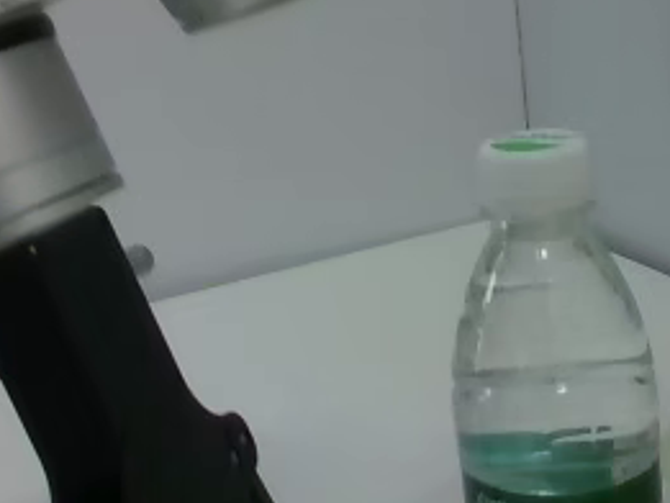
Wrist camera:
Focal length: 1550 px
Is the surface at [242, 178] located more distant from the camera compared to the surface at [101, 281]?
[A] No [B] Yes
B
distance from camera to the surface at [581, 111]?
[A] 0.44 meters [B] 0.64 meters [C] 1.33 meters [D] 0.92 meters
D
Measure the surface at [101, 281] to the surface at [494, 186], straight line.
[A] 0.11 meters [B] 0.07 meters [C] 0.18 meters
A
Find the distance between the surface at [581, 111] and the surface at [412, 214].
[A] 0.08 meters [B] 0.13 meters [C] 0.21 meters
B
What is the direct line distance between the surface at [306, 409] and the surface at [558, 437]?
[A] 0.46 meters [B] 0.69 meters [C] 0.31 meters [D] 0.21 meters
C
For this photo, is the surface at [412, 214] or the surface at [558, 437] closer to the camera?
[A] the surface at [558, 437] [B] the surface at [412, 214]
A
